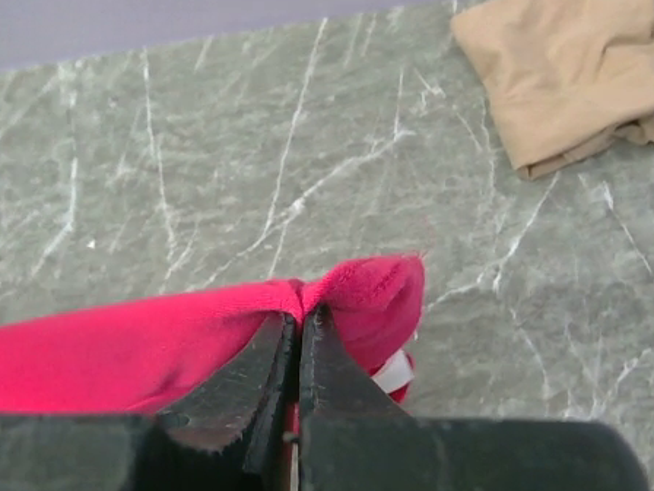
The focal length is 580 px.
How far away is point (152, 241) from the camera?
619mm

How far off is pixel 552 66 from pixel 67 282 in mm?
565

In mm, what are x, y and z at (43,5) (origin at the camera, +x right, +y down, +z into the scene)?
(-349, -295, 695)

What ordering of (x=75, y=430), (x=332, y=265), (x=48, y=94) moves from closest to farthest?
(x=75, y=430), (x=332, y=265), (x=48, y=94)

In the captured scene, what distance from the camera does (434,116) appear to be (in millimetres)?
634

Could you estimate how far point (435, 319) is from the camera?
53.4 centimetres

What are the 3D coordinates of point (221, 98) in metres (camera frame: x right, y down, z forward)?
(-0.128, -0.178, 0.694)

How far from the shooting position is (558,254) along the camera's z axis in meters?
0.543

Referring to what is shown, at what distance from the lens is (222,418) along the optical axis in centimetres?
7.7

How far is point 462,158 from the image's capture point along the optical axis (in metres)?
0.606

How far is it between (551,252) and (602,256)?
45mm

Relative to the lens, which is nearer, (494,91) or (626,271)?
(626,271)

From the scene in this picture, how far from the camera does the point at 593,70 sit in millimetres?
586

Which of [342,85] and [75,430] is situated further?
[342,85]

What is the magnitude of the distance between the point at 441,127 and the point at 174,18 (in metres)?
0.367

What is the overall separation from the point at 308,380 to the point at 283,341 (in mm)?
22

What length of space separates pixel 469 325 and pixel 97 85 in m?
0.553

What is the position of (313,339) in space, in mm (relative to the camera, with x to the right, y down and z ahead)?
(-3, 19, 113)

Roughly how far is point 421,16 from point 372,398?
2.277 ft

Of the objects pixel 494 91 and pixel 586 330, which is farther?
pixel 494 91

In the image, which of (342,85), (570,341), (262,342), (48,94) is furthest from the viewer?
(48,94)

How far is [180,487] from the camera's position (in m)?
0.042

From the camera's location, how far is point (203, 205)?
2.066ft
